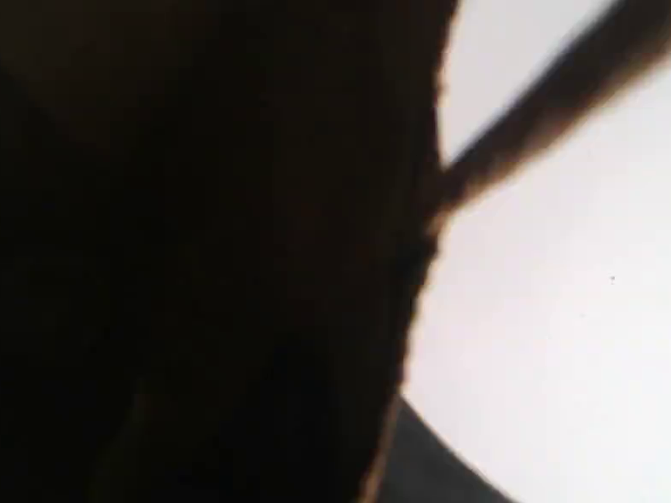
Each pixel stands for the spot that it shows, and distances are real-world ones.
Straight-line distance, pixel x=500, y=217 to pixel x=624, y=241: four centimetres.
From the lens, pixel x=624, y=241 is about twenty-five centimetres away.
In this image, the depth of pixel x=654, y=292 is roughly twenty-five centimetres.
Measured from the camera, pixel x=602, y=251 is twenty-five centimetres away.
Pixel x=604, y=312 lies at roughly twenty-five centimetres from the camera.
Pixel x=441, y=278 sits twenty-six centimetres from the camera.
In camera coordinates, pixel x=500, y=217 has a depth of twenty-five centimetres.
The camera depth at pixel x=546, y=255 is twenty-five centimetres.
